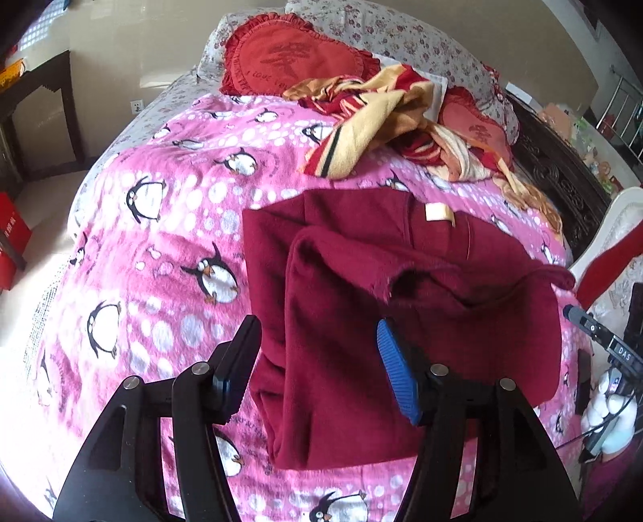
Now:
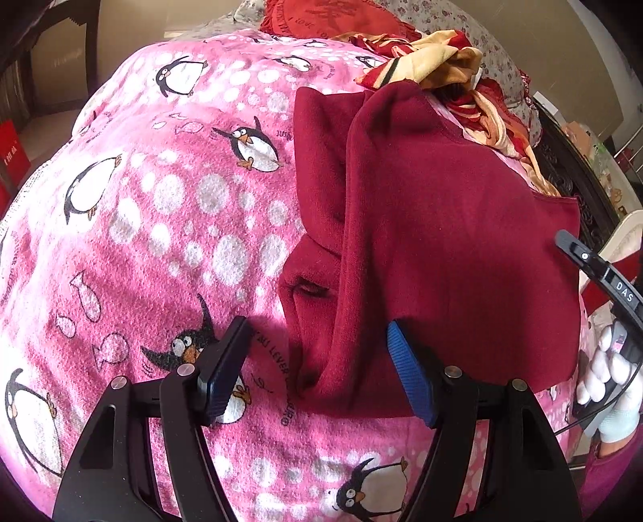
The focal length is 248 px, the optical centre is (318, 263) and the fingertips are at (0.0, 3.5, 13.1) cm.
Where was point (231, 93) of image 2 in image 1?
[190, 220]
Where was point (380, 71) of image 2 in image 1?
[322, 152]
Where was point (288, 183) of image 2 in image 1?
[246, 308]
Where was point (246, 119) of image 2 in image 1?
[206, 245]
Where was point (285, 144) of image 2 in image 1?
[241, 265]
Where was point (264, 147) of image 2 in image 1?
[224, 274]
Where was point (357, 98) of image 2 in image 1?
[298, 202]
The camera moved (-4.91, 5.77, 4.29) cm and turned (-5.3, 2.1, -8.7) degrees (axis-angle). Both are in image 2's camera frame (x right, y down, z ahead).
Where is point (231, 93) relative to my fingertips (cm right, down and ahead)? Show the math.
In image 1: (190, 220)
Lens distortion: too large to triangulate
Estimated depth ≈ 15.5 cm
Right of the camera ≈ -6.9 cm
Down from the camera ≈ -13.5 cm
Offset = (right, down, depth) − fingertips = (-6.9, -13.5, 15.5) − (0.0, 3.5, 13.1) = (-6.9, -17.0, 2.4) cm
Between the fingers? no
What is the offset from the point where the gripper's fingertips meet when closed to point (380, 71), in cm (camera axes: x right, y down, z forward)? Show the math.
In image 1: (322, 152)
Lens distortion: too large to triangulate
Estimated depth ≈ 19.3 cm
Right of the camera ≈ 6.4 cm
Down from the camera ≈ -19.7 cm
Offset = (right, down, depth) − fingertips = (6.4, -19.7, 19.3) − (0.0, 3.5, 13.1) = (6.4, -23.2, 6.2) cm
Between the fingers? no
